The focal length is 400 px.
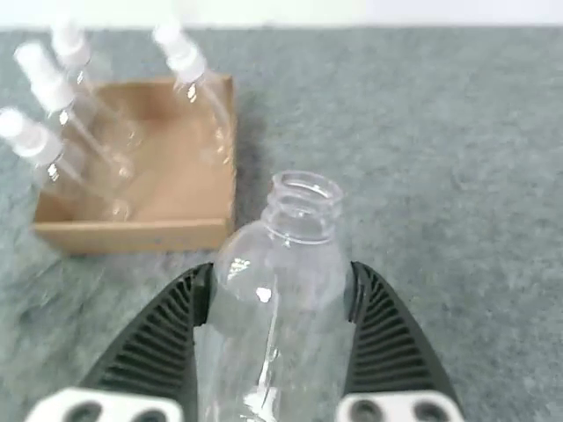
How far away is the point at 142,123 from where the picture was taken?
40.3 cm

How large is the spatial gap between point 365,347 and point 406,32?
479 millimetres

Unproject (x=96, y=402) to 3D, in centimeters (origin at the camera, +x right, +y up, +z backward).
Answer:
(-3.5, -3.5, -7.2)

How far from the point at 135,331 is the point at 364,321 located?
5.9 cm

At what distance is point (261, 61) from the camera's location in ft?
1.553

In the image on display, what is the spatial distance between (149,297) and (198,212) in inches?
3.42

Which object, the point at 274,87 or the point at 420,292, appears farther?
the point at 274,87

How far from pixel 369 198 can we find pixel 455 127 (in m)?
0.128

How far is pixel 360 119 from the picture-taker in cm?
42.5

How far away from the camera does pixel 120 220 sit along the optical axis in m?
0.367

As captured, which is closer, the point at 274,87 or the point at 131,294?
the point at 131,294

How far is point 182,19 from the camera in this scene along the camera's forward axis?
0.480 metres

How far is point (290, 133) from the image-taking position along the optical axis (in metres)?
0.419

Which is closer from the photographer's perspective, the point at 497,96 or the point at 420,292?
the point at 420,292

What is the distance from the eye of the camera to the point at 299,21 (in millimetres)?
475

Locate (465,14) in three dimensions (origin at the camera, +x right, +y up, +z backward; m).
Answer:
(0.209, 0.235, -0.473)

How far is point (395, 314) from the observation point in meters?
0.108
